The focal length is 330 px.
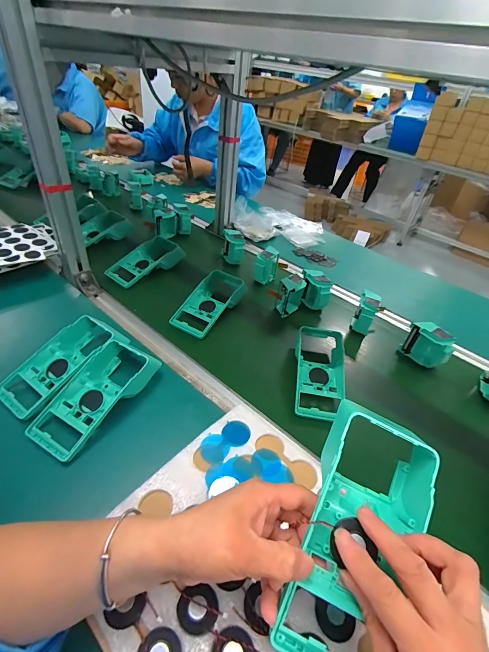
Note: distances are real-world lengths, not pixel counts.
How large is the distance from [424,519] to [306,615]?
0.13 metres

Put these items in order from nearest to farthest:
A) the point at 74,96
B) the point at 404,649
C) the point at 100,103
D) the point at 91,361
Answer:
the point at 404,649 < the point at 91,361 < the point at 74,96 < the point at 100,103

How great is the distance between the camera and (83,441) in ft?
1.44

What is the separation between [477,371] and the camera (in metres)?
0.65

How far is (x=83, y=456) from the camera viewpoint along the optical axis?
0.44m

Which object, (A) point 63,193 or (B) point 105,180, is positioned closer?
(A) point 63,193

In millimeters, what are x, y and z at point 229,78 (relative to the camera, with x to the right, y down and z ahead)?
(-34, -574, 754)

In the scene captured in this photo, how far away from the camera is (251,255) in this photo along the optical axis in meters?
0.93

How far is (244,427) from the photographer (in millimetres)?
416

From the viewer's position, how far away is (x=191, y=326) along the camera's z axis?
25.99 inches

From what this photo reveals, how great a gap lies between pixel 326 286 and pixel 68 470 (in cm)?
58.1

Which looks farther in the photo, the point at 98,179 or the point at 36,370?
the point at 98,179

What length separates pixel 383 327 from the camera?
0.77 meters

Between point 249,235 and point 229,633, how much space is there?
905 millimetres

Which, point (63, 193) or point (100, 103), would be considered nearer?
point (63, 193)

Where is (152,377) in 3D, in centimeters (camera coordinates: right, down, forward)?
(-15.1, 8.3, 53.1)

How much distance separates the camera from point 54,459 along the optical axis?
1.394ft

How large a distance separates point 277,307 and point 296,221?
1.440ft

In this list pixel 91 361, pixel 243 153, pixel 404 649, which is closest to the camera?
pixel 404 649

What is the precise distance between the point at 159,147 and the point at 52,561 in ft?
5.61

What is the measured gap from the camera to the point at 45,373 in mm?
517

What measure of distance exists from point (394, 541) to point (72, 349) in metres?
0.54

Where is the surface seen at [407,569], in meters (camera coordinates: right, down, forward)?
(0.105, 0.156, 0.209)
